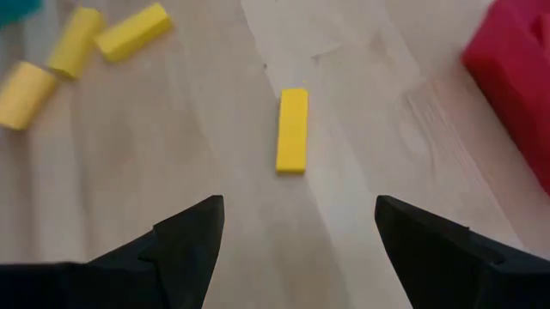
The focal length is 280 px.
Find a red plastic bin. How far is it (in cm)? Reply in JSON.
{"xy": [504, 60], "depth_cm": 22.4}
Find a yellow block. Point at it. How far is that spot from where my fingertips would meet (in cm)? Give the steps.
Where the fingertips would meet: at (303, 203), depth ≈ 10.9 cm
Yellow block: at (131, 34), depth ≈ 28.1 cm
Ahead = object depth - fingertip depth = 28.1 - 10.9 = 17.2 cm
Right of the fingertips ≈ -15.8 cm
Down from the fingertips ≈ -14.2 cm
Total distance = sqrt(ahead^2 + right^2 + down^2) = sqrt(17.2^2 + (-15.8)^2 + (-14.2)^2) = 27.3 cm
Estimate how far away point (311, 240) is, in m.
0.23
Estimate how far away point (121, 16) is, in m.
0.31
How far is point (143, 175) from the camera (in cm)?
25.2
